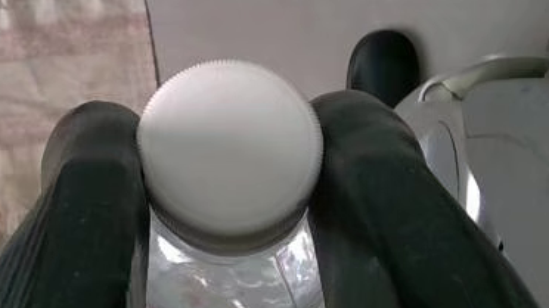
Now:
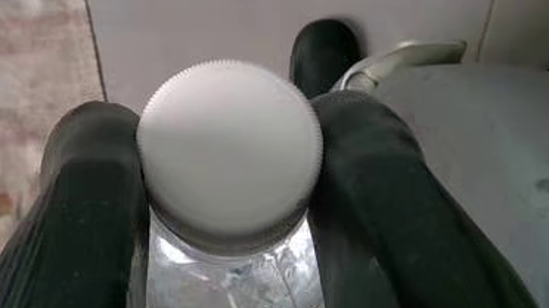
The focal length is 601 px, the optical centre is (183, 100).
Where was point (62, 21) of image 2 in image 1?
[122, 24]
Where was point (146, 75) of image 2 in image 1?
hidden
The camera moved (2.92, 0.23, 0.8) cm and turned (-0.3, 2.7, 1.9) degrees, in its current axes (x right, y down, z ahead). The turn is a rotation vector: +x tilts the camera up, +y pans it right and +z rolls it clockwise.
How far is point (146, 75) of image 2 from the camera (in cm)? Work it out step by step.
Match in image 1: hidden, so can't triangulate
Depth by eye ≈ 64.9 cm
